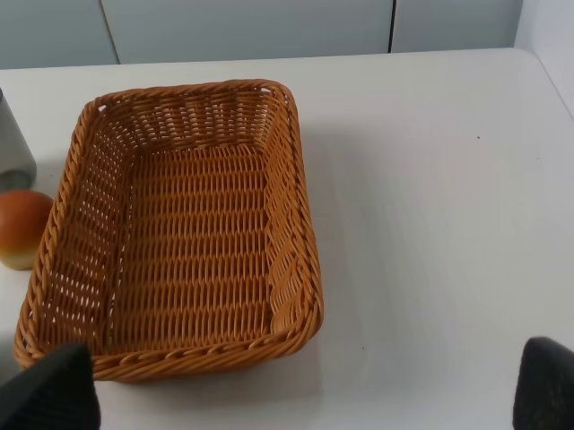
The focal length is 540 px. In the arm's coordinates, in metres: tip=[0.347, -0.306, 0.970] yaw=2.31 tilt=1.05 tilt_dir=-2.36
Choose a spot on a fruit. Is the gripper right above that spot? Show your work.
Fruit: pixel (20, 227)
Spot straight below the gripper: below the picture
Error right in the picture ≈ -0.237 m
Error up in the picture ≈ 0.217 m
Picture right, in the arm's axes = (cos(yaw), sin(yaw)) = (cos(2.31), sin(2.31)) = (-0.674, 0.739)
Picture up, in the arm's axes = (-sin(yaw), cos(yaw)) = (-0.739, -0.674)
Move = error right * picture right + error up * picture up = -0.237 * (-0.674, 0.739) + 0.217 * (-0.739, -0.674) = (-0.001, -0.321) m
Target = tip + move = (0.347, -0.306) + (-0.001, -0.321) = (0.346, -0.627) m
Length of the move = sqrt((-0.001)^2 + (-0.321)^2) = 0.321 m
Lined up (within 0.02 m)? 0.321 >= 0.02, so no
